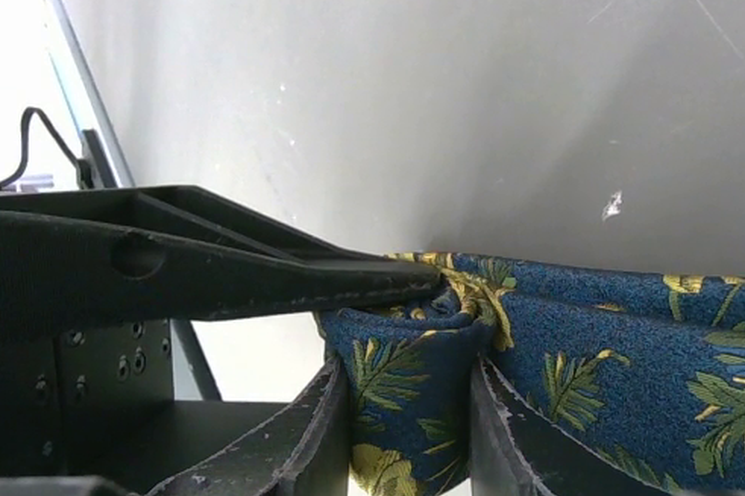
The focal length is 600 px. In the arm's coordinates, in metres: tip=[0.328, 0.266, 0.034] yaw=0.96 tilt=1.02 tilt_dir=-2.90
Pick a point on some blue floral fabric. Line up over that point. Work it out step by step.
Blue floral fabric: at (694, 381)
Spot straight below the gripper: (481, 347)
Gap right in the image ≈ 0.067 m
Gap up in the image ≈ 0.020 m, ignoring height (the point only appears below the landing spot because of the viewpoint)
Image right, in the arm's axes = (cos(yaw), sin(yaw)) = (cos(0.96), sin(0.96)) = (0.574, 0.819)
Image up, in the arm's axes = (-sin(yaw), cos(yaw)) = (-0.819, 0.574)
Move = gap right · image right + gap up · image up = 0.067 · (0.574, 0.819) + 0.020 · (-0.819, 0.574) = (0.022, 0.066) m
New position = tip + move = (0.328, 0.266) + (0.022, 0.066) = (0.350, 0.332) m
Distance to move = √(0.022² + 0.066²) = 0.070 m
Lined up to begin with (within 0.02 m)? 0.070 ≥ 0.02, so no
